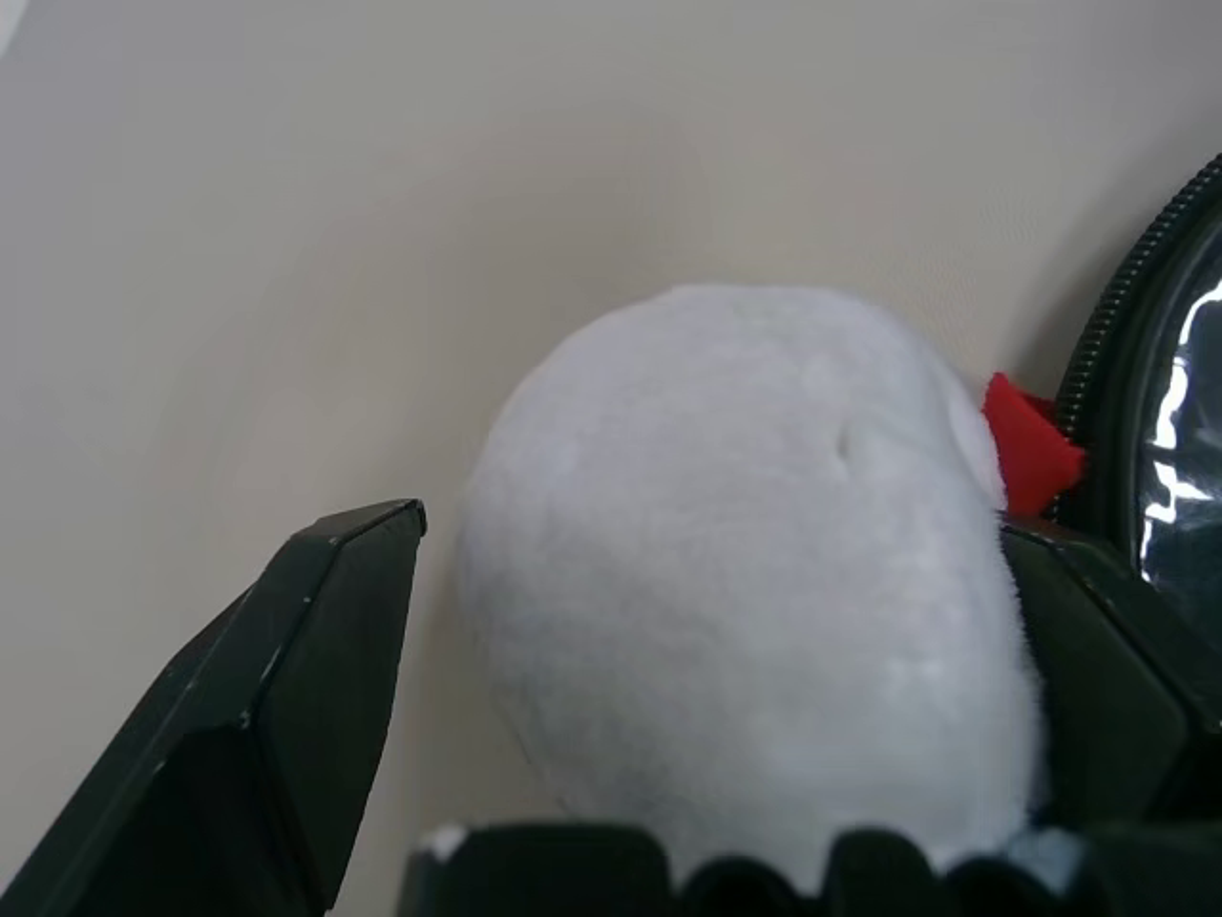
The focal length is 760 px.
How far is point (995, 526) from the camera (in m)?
0.081
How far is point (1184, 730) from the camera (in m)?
0.063
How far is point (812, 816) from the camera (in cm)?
6.6
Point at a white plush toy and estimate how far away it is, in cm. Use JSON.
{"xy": [743, 574], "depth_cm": 7.3}
